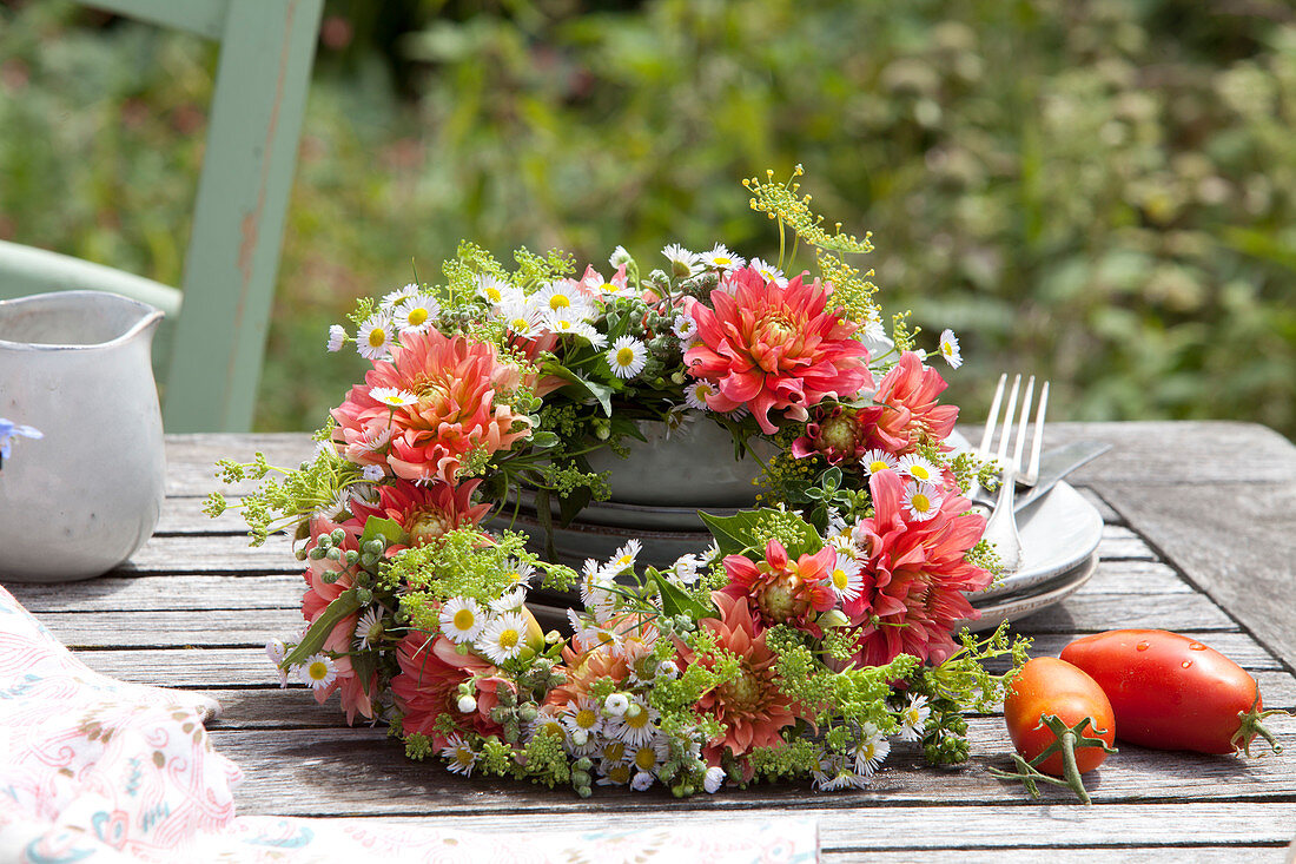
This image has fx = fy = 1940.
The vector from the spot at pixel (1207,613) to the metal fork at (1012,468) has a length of 11.8 cm.
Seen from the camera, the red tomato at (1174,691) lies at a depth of 78.2 cm.
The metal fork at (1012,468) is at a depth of 92.5 cm.
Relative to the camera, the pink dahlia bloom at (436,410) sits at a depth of 76.1 cm.
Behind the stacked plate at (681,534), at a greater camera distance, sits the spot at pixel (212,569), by 13.2 cm.
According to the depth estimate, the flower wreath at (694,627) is 74.4 cm from the camera.
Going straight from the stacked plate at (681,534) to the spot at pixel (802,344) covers 10.2 cm.
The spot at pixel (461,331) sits 79.1 cm from the camera.
